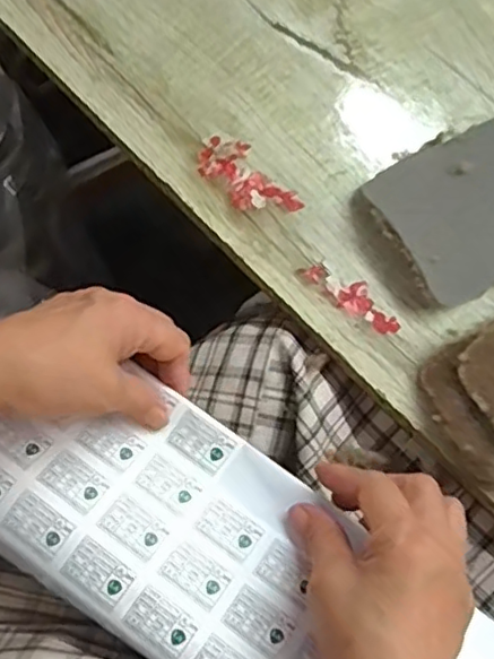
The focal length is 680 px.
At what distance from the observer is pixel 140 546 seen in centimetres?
33.6

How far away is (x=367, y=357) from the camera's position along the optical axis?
1.337 ft

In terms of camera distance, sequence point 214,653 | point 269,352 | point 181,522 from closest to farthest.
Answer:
point 214,653, point 181,522, point 269,352

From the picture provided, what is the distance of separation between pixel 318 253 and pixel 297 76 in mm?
126

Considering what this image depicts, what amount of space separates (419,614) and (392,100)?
1.060 ft

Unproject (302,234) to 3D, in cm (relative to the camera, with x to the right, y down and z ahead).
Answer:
(3.3, -5.6, 43.0)

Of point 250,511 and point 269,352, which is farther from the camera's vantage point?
point 269,352

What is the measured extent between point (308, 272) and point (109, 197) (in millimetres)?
624

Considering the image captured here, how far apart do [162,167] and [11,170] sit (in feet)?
1.09

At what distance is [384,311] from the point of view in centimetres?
41.7

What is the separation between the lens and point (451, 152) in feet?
1.45

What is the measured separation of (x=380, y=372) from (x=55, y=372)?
0.631 feet

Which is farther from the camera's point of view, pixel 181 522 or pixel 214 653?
pixel 181 522

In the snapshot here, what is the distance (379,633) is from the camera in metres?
0.28

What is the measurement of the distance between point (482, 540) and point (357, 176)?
0.23m

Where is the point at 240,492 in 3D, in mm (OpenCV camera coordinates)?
(-4, 90, 365)

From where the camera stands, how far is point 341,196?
0.44 metres

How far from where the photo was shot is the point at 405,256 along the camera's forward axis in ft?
1.34

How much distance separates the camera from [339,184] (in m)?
0.44

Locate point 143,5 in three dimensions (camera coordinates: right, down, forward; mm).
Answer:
(-71, -216, 478)

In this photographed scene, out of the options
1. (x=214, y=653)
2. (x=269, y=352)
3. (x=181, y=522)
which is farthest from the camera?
(x=269, y=352)

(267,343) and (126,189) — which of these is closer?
(267,343)

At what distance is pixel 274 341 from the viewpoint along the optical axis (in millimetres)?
416
